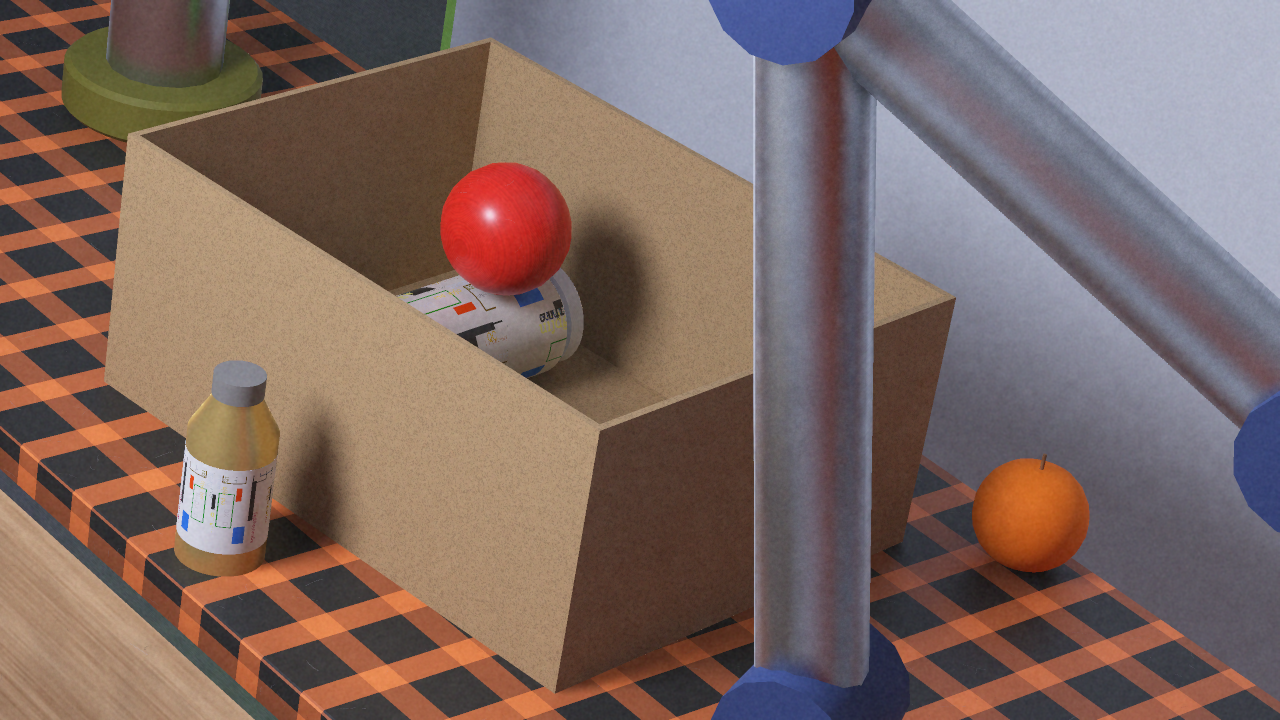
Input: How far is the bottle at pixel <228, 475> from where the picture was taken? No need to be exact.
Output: ~210 cm
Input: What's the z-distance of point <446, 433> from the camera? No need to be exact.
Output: ~209 cm
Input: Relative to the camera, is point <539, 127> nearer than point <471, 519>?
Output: no
